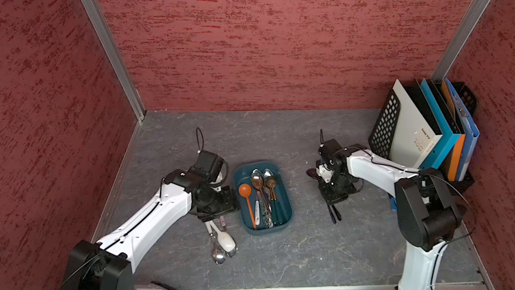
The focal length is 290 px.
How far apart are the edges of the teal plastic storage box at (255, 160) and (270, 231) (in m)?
0.24
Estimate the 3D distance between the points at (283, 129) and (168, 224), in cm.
71.7
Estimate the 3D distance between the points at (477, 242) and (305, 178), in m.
0.58
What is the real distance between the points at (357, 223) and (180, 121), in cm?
78.8
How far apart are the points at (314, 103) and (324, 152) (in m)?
0.43
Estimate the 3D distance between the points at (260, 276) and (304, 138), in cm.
54.4
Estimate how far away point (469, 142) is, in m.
0.78
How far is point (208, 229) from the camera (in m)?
0.90
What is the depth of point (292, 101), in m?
1.23
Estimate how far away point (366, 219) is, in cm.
93.3
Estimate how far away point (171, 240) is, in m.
0.89
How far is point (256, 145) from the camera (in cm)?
112.4
